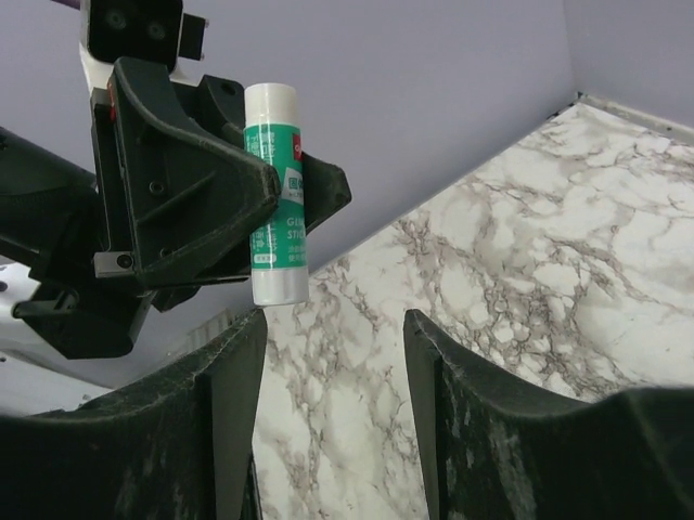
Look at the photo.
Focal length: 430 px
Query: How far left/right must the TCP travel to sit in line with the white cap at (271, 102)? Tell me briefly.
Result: For the white cap at (271, 102): 20 mm to the left.
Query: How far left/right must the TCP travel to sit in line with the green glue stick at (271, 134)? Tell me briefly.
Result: For the green glue stick: 20 mm to the left.
